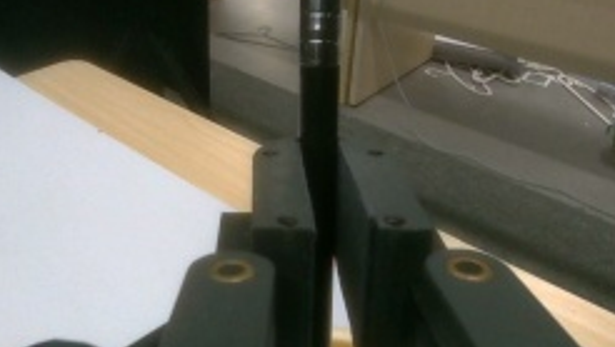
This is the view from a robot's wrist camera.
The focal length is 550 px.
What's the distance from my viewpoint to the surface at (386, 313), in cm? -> 7.8 cm
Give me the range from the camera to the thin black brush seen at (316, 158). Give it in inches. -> 3.5 in
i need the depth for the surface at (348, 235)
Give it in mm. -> 85 mm
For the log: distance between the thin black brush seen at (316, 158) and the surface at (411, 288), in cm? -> 2.5 cm
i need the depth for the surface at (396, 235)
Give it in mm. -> 74 mm
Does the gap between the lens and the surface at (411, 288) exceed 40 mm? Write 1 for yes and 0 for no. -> 1
